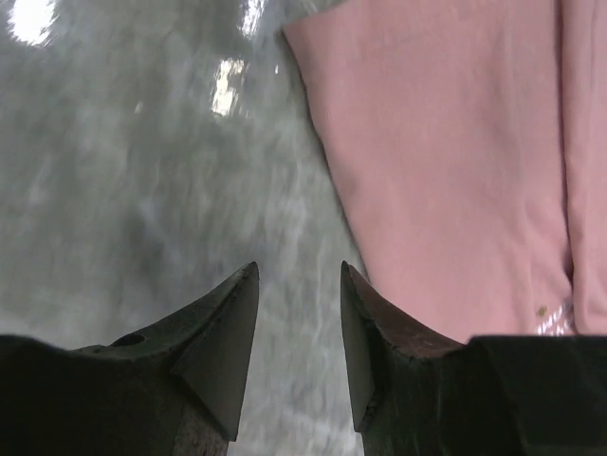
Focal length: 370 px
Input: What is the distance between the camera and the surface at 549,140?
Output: Roughly 25.1 centimetres.
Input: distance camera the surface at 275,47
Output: Roughly 15.9 centimetres.
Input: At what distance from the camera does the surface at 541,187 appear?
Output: Roughly 26.3 centimetres.
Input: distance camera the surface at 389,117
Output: Roughly 19.3 centimetres.
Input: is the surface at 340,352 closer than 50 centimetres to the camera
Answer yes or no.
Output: Yes.
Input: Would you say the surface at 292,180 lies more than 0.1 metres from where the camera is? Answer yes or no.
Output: Yes.
